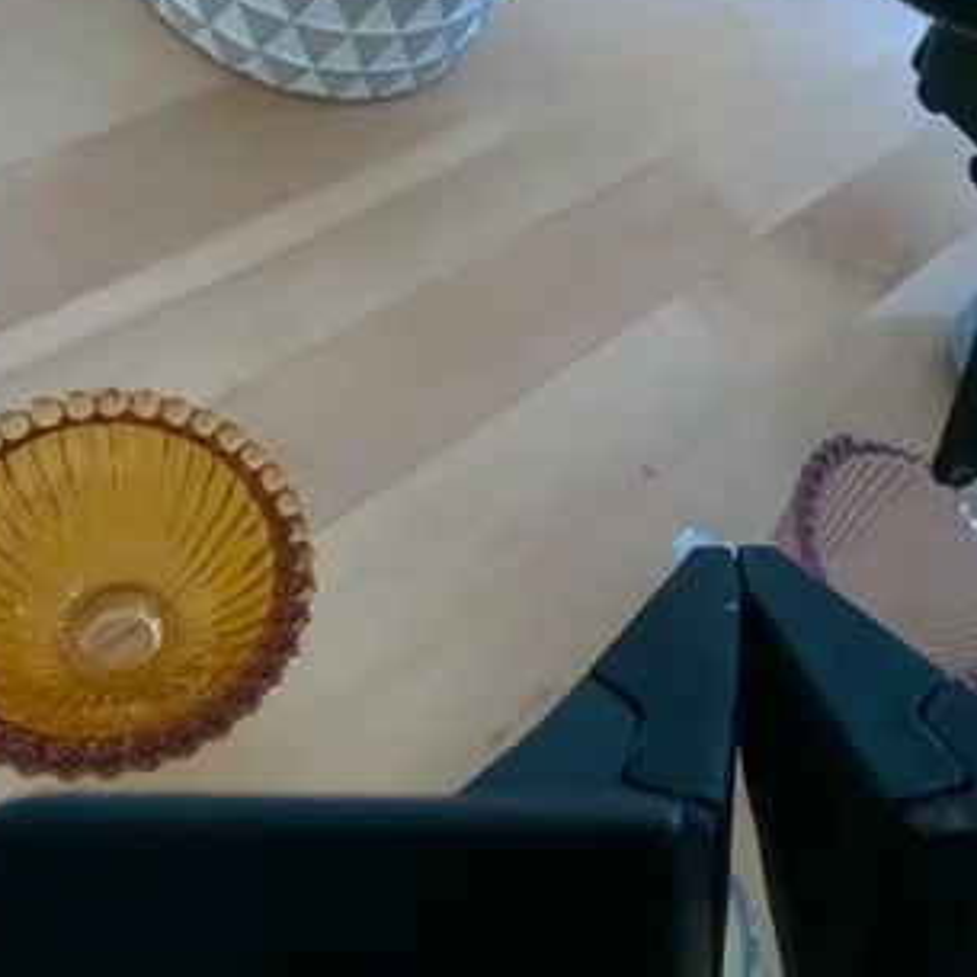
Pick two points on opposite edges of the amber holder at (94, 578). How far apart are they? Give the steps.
Actual size ≈ 6.8 cm
Opposite edges: (46, 397), (139, 770)
Size in the image = √((139 - 46)² + (770 - 397)²) = 384 px
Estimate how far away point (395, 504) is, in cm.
30.0
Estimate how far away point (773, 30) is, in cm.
46.0
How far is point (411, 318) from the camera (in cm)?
32.9
